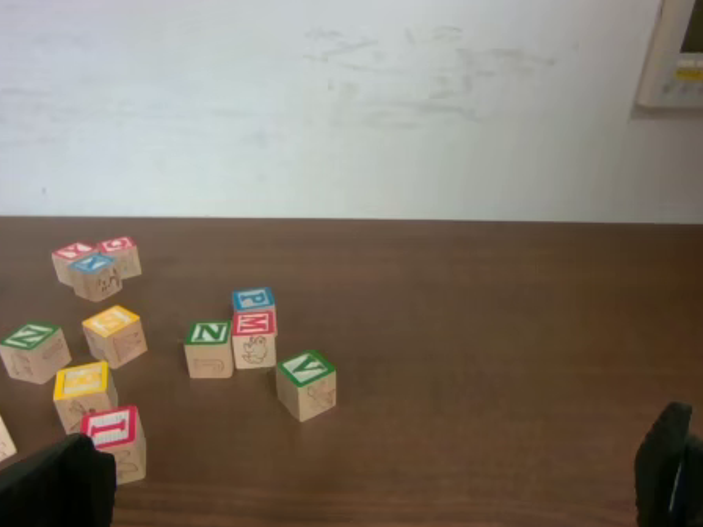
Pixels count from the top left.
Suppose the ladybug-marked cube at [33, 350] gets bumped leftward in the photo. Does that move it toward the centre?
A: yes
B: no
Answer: B: no
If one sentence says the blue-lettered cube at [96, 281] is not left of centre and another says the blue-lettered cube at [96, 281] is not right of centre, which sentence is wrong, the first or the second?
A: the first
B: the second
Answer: A: the first
